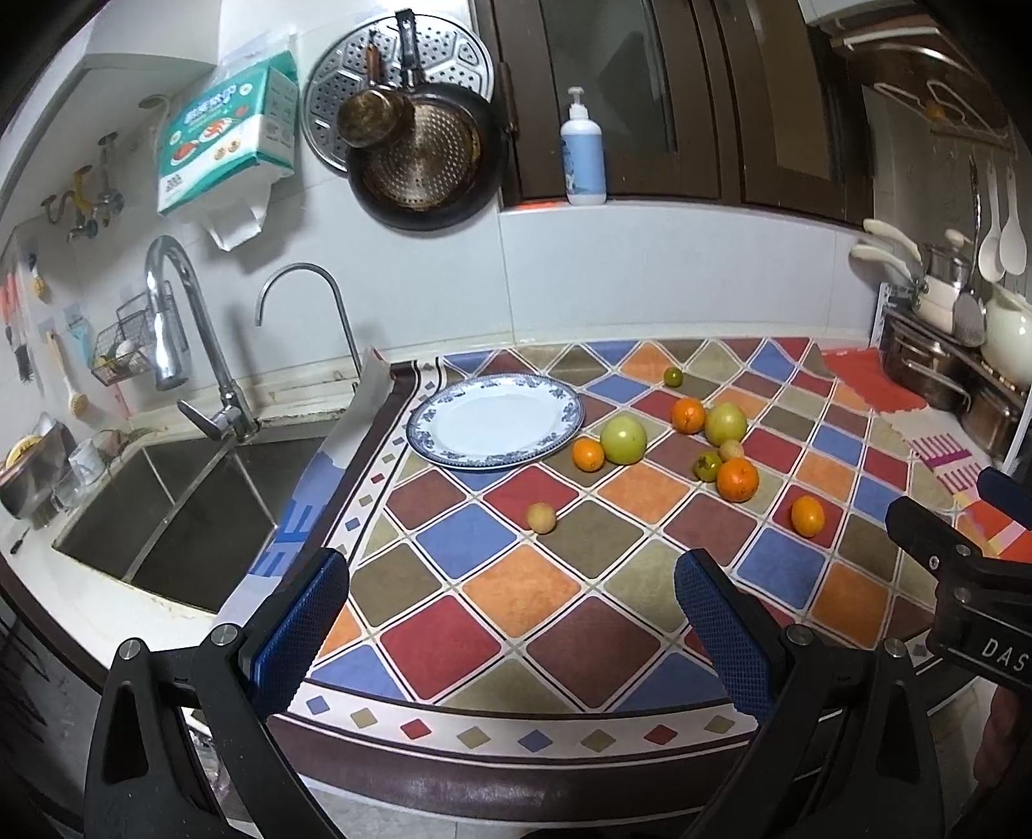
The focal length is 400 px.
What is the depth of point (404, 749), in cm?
18.2
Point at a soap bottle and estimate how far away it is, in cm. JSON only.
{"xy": [582, 135], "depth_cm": 42.3}
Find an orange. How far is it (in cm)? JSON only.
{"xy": [736, 479], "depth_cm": 31.4}
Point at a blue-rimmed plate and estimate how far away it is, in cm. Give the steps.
Location: (500, 421)
Endpoints: (408, 436), (582, 407)
Size in the image = √((582 - 408)² + (436 - 407)²) = 176 px
True size ≈ 21.5 cm
Depth = focal length × true size / size in the image = 400 × 21.5 / 176 = 48.9 cm
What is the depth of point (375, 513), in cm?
37.9
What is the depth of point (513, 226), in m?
0.50
